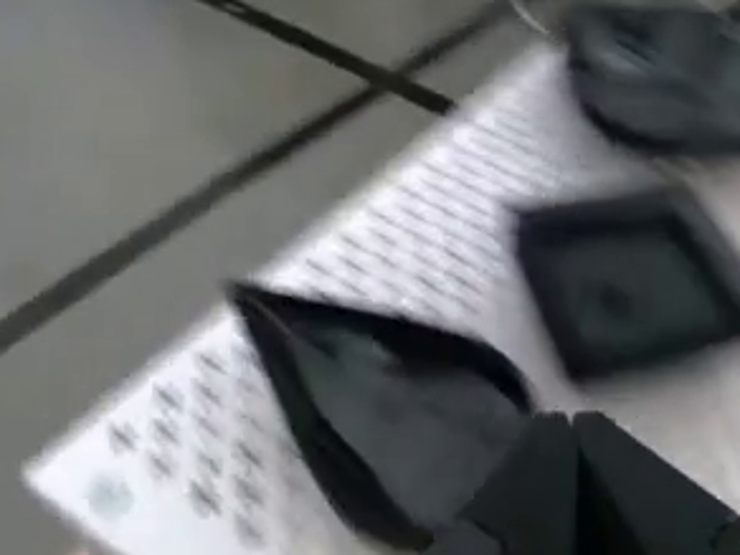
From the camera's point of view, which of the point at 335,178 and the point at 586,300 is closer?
the point at 586,300

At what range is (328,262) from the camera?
0.28 m

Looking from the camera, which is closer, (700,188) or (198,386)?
(198,386)

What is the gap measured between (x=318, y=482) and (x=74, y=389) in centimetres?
134.3

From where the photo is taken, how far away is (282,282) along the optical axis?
0.27 metres

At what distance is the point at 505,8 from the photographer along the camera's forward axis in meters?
2.29

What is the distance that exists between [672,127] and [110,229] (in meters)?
1.58

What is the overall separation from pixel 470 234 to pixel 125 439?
0.13 metres

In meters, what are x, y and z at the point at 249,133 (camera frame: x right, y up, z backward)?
(-0.262, 0.325, -1.944)

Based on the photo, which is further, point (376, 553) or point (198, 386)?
point (198, 386)

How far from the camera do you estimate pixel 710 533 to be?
6.6 centimetres

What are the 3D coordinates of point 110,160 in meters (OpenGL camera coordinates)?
(-0.551, 0.250, -1.900)

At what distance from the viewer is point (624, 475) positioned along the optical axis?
80 millimetres

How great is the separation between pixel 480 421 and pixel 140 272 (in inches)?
59.59

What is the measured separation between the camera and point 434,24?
2.25 meters

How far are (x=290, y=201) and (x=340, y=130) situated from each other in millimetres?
268

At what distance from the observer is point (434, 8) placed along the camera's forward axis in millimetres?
2304

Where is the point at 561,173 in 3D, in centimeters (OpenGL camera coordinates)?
(7.2, 3.9, -30.2)

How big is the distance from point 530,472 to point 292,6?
2390 millimetres

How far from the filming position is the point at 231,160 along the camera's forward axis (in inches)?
73.57

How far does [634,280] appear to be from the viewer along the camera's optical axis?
0.754ft

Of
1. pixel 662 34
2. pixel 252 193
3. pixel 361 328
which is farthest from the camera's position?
pixel 252 193

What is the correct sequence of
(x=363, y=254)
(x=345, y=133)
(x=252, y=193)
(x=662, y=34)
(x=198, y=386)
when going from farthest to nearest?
(x=345, y=133)
(x=252, y=193)
(x=662, y=34)
(x=363, y=254)
(x=198, y=386)
